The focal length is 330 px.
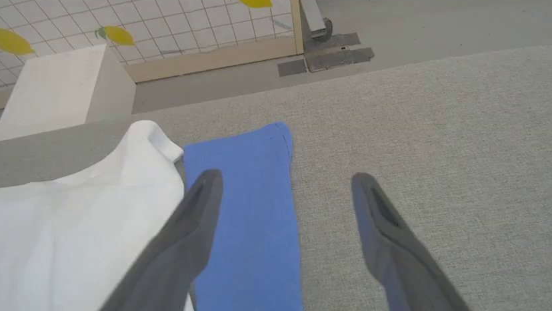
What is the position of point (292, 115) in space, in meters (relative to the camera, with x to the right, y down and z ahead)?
(0.017, -0.040, 0.323)

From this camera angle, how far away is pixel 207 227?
0.091 m

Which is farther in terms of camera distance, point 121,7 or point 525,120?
point 121,7

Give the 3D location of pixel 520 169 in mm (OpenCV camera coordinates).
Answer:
(193, 11, 255)

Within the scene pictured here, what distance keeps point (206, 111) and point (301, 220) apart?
0.551ft

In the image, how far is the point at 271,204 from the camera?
0.842 ft

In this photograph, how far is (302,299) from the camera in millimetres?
220

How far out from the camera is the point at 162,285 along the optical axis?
7.0 cm

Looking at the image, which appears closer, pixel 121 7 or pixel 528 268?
pixel 528 268

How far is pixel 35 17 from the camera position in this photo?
71.5 cm

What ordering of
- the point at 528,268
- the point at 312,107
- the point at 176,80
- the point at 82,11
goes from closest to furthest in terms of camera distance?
1. the point at 528,268
2. the point at 312,107
3. the point at 82,11
4. the point at 176,80

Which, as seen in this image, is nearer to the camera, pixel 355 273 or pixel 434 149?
pixel 355 273

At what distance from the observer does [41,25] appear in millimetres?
735

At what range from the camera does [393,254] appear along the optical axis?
0.080 metres

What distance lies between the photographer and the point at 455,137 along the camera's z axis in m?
0.279

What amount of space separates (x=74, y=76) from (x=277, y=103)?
634 mm

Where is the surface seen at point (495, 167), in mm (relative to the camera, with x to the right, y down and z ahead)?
(174, 9, 259)

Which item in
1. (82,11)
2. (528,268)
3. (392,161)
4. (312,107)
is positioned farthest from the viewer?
(82,11)

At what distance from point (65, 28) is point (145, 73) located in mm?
209

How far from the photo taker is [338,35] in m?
0.886

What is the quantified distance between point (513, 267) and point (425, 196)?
0.234ft

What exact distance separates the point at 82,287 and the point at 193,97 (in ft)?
2.233

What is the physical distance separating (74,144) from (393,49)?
2.463 ft
